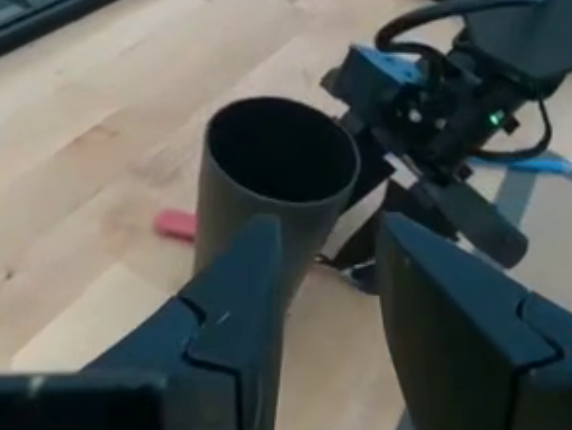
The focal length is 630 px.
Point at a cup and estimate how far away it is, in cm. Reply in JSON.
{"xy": [277, 166], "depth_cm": 35.2}
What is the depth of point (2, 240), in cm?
38.5
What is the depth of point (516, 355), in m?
0.061
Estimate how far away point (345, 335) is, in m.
0.382
